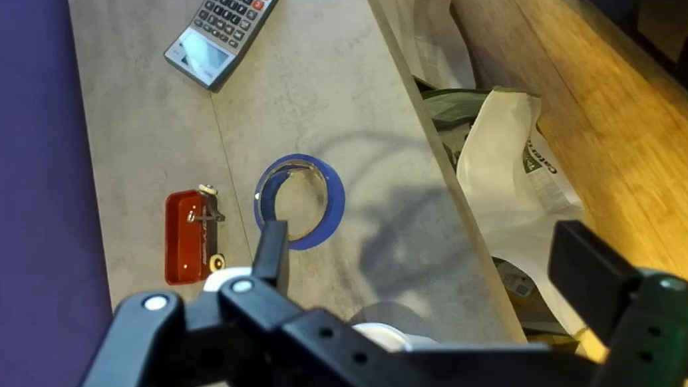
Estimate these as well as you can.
(1) In this picture, how far from the camera is the spot at pixel column 618, row 42?
A) 283.4cm
B) 112.0cm
C) 70.4cm
D) 178.1cm
Solution: B
(2) Let me check the distance from the spot at pixel column 463, row 367 to the spot at pixel column 588, row 284.
A) 10.9cm
B) 6.6cm
Solution: B
(3) Camera-to-spot at pixel column 478, row 0 range?
A) 220.9cm
B) 379.8cm
C) 128.4cm
Solution: C
(4) Pick the nearer of the spot at pixel column 588, row 284 and the spot at pixel column 29, row 98.
A) the spot at pixel column 29, row 98
B) the spot at pixel column 588, row 284
Solution: B
(5) what depth is the spot at pixel column 463, row 367 at
A) 9.3cm
B) 4.6cm
Solution: A
(6) Determine the distance from the spot at pixel column 396, row 30 to the spot at pixel column 478, row 0.
A) 10.7cm
B) 21.6cm
C) 43.4cm
Solution: C
(7) Camera-to-spot at pixel column 141, row 5 range?
A) 192.4cm
B) 41.1cm
C) 115.0cm
D) 68.7cm
Solution: D
(8) is the spot at pixel column 396, row 30 closer than 40cm to the camera
A) No
B) Yes
Solution: A
